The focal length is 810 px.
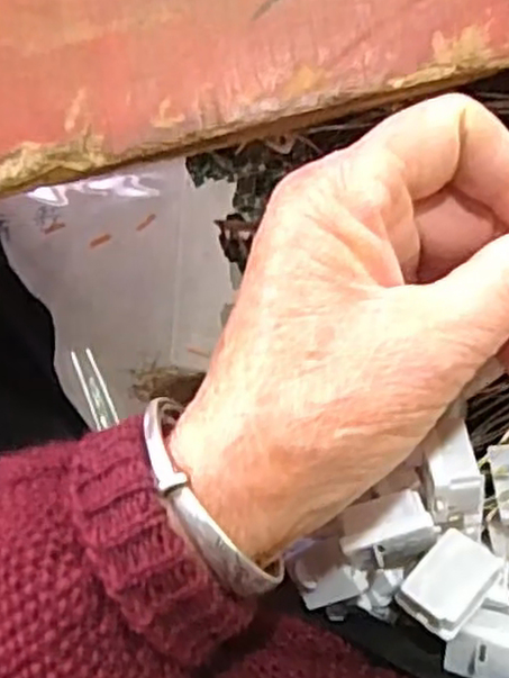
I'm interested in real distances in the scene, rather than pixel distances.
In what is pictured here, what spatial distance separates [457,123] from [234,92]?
0.06m

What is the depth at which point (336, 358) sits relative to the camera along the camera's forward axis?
182 mm

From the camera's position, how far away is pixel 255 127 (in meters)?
0.22

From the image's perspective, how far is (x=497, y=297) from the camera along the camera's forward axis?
193 millimetres

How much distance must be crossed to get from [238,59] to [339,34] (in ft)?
0.09

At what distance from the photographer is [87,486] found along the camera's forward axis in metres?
0.19

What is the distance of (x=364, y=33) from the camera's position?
8.62 inches

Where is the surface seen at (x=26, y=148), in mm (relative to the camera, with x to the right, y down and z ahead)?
(-61, -50, 217)

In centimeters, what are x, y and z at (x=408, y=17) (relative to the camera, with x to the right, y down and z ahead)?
(3.7, -7.9, 21.9)

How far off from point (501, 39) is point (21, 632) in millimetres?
185

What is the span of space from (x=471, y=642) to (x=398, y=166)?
138mm

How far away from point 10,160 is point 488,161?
0.12 meters

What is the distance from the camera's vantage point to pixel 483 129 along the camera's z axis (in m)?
0.21

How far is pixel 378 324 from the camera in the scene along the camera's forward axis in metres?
0.18

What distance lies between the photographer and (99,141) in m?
0.22

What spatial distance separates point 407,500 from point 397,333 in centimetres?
7.2

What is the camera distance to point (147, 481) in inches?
7.23

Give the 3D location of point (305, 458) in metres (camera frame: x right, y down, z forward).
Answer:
(0.011, 0.027, 0.179)
